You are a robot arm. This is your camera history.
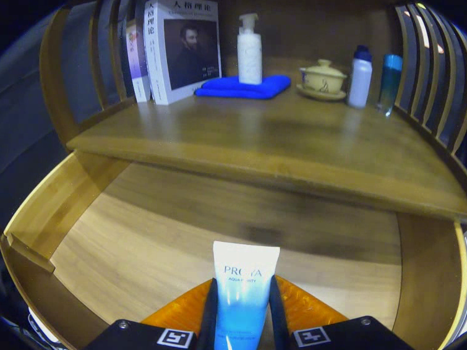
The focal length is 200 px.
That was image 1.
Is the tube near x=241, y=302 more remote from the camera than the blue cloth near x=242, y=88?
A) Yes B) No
B
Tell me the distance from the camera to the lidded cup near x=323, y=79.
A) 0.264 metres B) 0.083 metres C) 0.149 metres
A
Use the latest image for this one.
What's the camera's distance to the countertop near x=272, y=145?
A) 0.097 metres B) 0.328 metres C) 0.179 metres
C
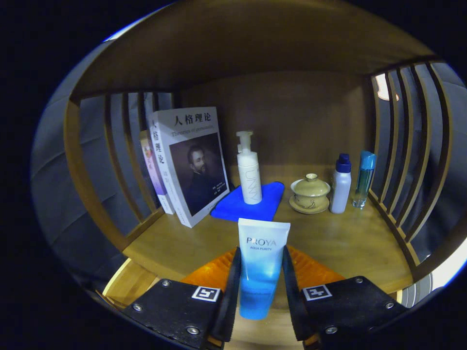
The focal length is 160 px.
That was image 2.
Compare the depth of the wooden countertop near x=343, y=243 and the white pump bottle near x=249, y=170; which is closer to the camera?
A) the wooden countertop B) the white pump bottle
A
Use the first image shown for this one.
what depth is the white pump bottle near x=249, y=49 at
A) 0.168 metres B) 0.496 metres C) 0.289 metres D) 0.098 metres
C
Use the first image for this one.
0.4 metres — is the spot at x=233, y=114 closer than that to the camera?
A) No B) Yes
B
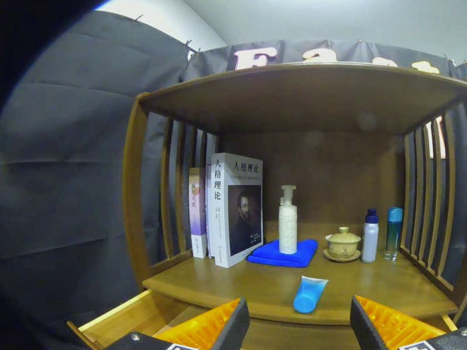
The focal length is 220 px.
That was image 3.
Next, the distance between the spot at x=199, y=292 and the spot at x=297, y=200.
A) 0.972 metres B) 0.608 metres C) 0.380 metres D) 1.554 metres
C
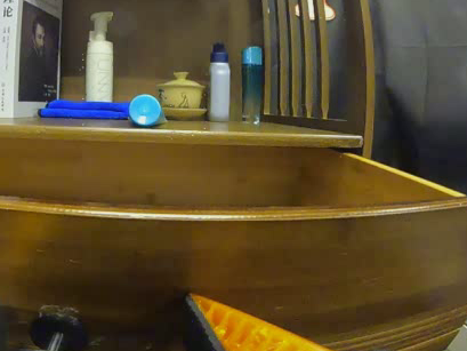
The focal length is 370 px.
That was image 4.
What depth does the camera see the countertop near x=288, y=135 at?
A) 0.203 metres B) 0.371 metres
B
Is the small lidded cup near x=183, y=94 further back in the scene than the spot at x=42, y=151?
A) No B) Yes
B
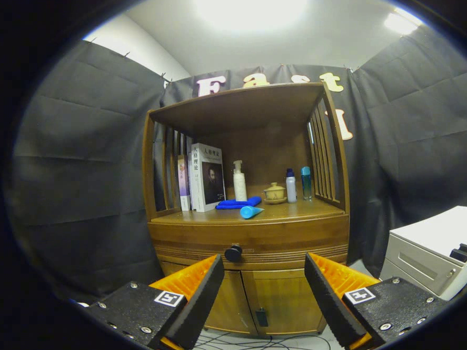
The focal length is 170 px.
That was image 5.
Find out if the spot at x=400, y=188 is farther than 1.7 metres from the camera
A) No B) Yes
A
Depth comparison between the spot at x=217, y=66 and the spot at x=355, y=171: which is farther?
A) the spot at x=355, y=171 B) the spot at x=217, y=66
B
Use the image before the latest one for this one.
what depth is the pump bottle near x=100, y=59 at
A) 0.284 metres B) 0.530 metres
B
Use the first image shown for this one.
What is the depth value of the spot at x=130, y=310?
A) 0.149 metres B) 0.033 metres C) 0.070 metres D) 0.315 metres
A
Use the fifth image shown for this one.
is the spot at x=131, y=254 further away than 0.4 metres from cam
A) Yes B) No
A
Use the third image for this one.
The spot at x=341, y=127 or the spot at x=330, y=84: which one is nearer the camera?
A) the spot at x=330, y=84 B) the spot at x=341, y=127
A
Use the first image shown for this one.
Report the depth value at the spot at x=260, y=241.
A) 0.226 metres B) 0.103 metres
A
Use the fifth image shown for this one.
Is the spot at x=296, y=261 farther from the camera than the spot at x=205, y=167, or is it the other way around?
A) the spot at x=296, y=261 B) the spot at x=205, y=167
B
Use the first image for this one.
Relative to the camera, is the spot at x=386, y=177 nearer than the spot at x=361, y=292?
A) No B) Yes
B
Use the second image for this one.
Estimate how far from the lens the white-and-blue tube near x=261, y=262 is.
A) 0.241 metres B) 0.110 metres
B
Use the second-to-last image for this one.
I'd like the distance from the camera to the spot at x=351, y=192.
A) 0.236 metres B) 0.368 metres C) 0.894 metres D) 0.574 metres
B
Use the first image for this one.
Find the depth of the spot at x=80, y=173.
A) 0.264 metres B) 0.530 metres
A
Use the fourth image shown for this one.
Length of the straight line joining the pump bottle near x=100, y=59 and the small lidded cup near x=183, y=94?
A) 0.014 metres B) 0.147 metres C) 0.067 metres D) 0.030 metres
B
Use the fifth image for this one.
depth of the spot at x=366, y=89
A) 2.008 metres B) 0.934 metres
B
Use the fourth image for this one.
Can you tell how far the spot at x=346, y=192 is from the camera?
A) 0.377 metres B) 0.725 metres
A
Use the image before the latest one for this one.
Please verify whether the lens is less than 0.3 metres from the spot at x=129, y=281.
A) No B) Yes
B
